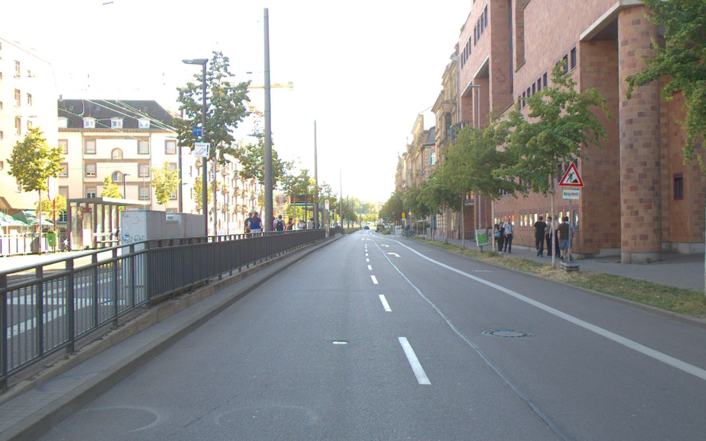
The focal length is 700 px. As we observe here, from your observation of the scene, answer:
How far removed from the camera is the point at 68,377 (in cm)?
672

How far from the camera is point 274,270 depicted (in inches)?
878

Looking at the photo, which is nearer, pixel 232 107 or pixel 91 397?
pixel 91 397

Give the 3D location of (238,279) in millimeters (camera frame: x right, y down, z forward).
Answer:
(-2854, 1392, 17448)

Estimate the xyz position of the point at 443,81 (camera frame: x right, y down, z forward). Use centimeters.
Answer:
(1000, -1460, 7662)

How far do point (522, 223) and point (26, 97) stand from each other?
182 ft

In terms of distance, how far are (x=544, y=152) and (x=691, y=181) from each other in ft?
23.8

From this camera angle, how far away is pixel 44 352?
260 inches

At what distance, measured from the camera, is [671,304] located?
13065 millimetres

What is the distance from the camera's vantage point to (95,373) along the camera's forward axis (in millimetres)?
6929

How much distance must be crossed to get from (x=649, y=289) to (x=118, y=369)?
1298 cm

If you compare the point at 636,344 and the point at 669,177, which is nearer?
the point at 636,344

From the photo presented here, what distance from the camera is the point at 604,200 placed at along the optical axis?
2792 cm

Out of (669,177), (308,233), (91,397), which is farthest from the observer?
(308,233)

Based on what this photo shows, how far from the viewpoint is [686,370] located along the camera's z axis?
7608 millimetres

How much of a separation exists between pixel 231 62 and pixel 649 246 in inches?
587

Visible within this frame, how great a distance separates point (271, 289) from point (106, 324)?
8.80m

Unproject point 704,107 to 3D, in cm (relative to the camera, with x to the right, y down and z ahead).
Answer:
(602, -184, 1175)

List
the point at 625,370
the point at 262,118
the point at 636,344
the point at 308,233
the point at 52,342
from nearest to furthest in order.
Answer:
the point at 52,342
the point at 625,370
the point at 636,344
the point at 262,118
the point at 308,233

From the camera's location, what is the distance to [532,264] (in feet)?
84.7

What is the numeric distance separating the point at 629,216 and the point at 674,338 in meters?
14.8

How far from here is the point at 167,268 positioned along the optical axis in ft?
36.5

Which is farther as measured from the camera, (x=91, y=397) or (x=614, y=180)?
(x=614, y=180)
